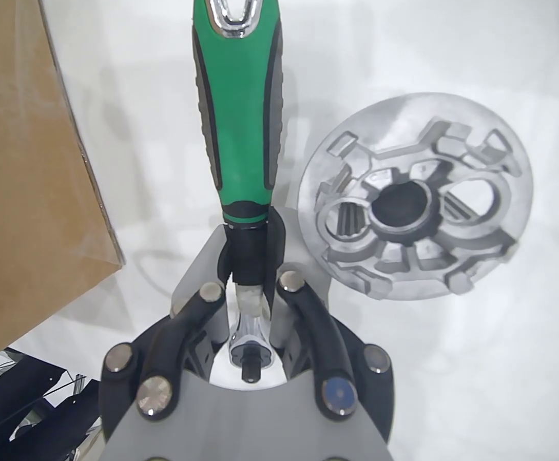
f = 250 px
Find the depth of pixel (x=258, y=211). Reply in plain English.
That's 105 millimeters.
How far back from pixel (x=179, y=367) is pixel (x=32, y=120) along the optical axis? Reply in plain English.
Something like 63 millimeters.
Is pixel (x=52, y=206) nearer the camera than pixel (x=387, y=382) is? (yes/no)
No
How far do you reckon pixel (x=52, y=206) is from pixel (x=231, y=168)? Reply in plain English.
I'd say 135 millimeters.
Of pixel (x=522, y=353) and pixel (x=231, y=168), which has the smaller depth? Reply in plain English.
Pixel (x=231, y=168) is closer.
Measure how far pixel (x=387, y=382) and pixel (x=179, y=367) are from each other. Reply in plain English.
Close to 55 millimeters.
